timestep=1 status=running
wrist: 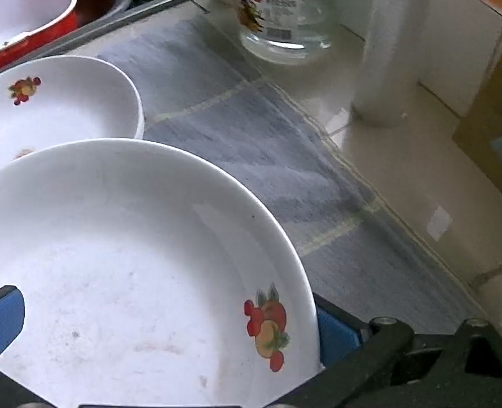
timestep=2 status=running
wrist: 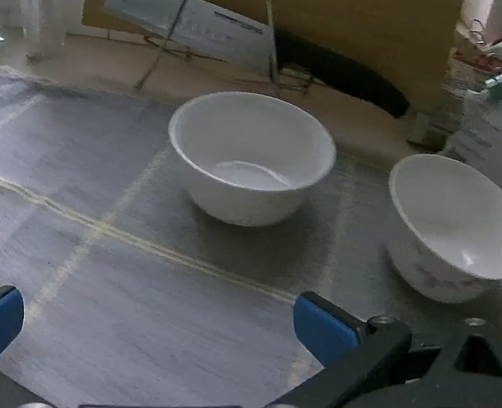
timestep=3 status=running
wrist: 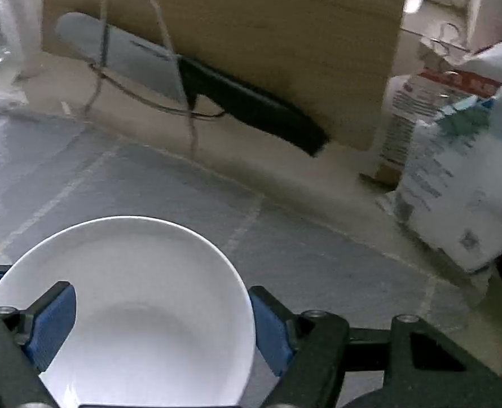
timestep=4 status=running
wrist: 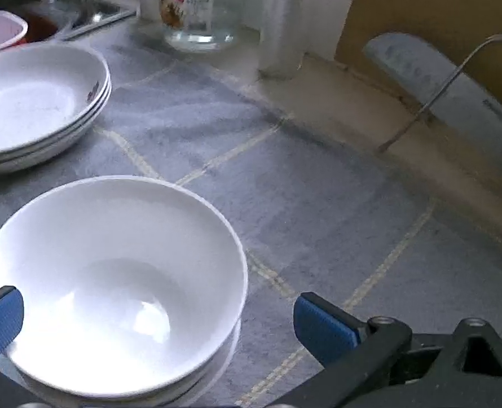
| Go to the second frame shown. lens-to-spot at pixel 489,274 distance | 25.3 centimetres |
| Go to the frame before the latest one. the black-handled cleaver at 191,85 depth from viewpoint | 32.1 centimetres |
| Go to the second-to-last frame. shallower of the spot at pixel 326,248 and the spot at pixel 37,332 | the spot at pixel 37,332 |
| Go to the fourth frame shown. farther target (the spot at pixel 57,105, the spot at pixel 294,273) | the spot at pixel 57,105 |
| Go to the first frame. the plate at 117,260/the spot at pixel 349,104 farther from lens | the spot at pixel 349,104 |
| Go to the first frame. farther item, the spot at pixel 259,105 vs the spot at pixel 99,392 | the spot at pixel 259,105 |
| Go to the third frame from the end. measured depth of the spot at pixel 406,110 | 33.7 centimetres |
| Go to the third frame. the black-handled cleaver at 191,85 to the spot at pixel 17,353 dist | 28.2 centimetres |
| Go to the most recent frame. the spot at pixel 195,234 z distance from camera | 19.3 centimetres |
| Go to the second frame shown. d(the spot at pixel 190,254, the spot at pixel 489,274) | 20.5 centimetres |
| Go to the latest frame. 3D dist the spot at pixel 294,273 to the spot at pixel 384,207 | 10.2 centimetres |
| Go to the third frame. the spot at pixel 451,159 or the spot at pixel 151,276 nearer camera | the spot at pixel 151,276 |
